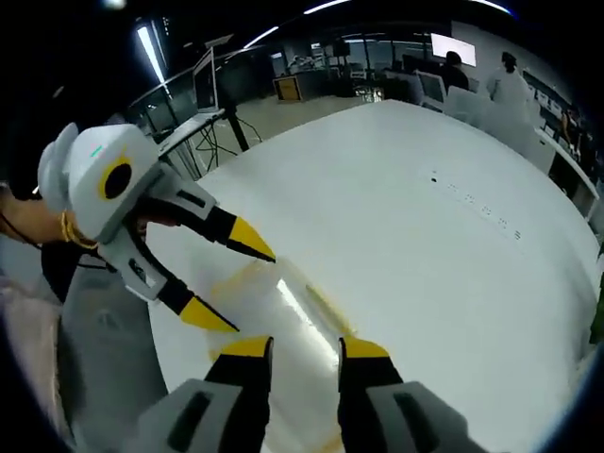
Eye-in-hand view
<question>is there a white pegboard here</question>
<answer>no</answer>
<question>Give a pixel on any table, and its distance along the optical axis in mm.</question>
<answer>(425,245), 244 millimeters</answer>
<question>Which sits further from the lens, the point at (334,210) or the point at (464,252)? Reply in plain English.</question>
<answer>Looks like the point at (334,210).</answer>
<question>What is the distance between the camera and the point at (442,367)? Reply in plain English.</question>
<answer>Estimated at 145 millimeters.</answer>
